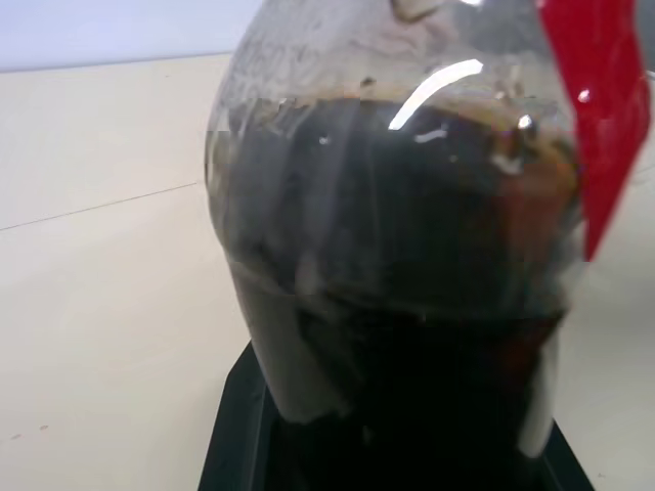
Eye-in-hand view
I want to know how far the spot at (x=165, y=195) is from the camera. Use a full sentence. The spot at (x=165, y=195) sits 0.247 m from the camera.
What's the distance from my viewpoint to the spot at (x=264, y=416)? Use a full sentence. The camera depth at the spot at (x=264, y=416) is 0.062 m.
Report the point-to-point distance between the spot at (x=175, y=183) and the spot at (x=165, y=195). Use a full sentence. The spot at (x=175, y=183) and the spot at (x=165, y=195) are 0.015 m apart.
If I'm looking through this camera, how far away is the spot at (x=175, y=183)? Use a full sentence. The range from the camera to the spot at (x=175, y=183) is 0.259 m.
